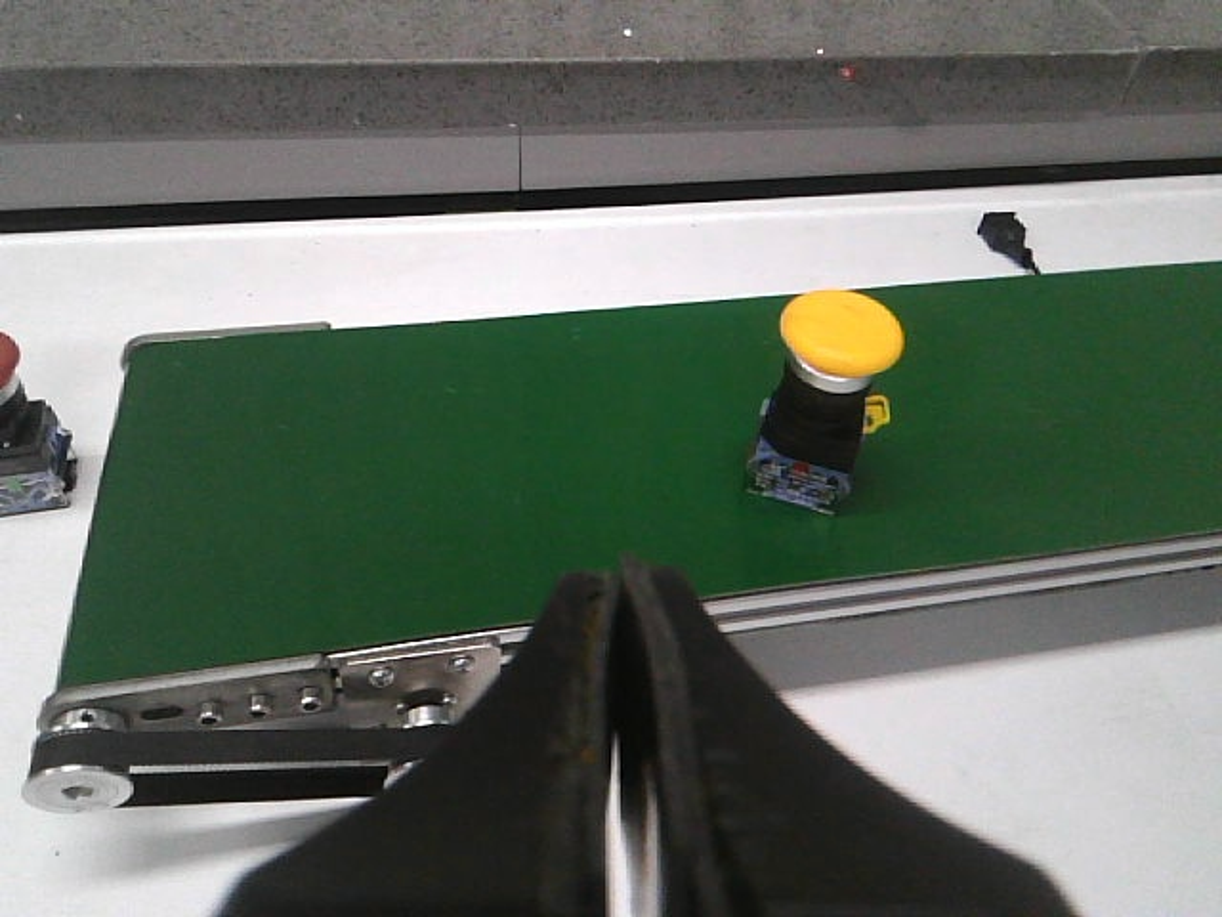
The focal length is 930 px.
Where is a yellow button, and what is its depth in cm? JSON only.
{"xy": [842, 333], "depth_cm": 29.5}
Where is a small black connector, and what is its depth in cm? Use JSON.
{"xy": [1003, 234], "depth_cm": 57.9}
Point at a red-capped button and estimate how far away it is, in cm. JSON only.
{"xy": [10, 354], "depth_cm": 36.1}
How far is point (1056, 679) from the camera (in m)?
0.372
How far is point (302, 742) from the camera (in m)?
0.282
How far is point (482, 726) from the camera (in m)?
0.079
